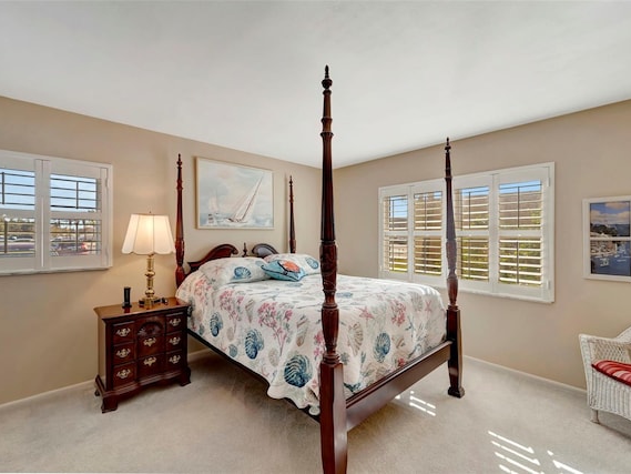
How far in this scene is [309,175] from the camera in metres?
4.57

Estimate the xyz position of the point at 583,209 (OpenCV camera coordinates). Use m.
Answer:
(2.30, -0.24, 2.53)

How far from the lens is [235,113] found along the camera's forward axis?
8.66 ft

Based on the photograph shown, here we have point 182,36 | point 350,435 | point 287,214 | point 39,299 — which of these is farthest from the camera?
point 287,214

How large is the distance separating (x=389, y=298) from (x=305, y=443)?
43.8 inches

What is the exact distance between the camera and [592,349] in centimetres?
222

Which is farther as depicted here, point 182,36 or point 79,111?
point 79,111

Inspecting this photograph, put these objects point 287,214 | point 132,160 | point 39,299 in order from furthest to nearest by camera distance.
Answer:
point 287,214 > point 132,160 > point 39,299

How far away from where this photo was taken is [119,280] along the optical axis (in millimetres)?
2856

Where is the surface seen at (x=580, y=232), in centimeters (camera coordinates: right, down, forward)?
(230, -4, 256)

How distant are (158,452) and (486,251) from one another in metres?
3.31

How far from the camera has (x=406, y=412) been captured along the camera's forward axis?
2.28m

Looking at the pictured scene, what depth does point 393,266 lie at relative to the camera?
402 centimetres

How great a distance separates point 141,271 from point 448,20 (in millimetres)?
3206

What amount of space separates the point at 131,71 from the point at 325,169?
154 centimetres

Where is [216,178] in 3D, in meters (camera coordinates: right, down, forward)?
(-1.17, -0.70, 3.48)

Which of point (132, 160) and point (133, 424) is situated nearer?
point (133, 424)

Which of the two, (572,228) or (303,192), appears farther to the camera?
(303,192)

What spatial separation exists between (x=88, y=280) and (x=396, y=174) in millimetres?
3618

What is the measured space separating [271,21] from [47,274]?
8.81ft

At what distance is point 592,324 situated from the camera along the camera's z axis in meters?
2.51

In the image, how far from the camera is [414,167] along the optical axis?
148 inches

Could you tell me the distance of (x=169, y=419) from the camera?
2.19m
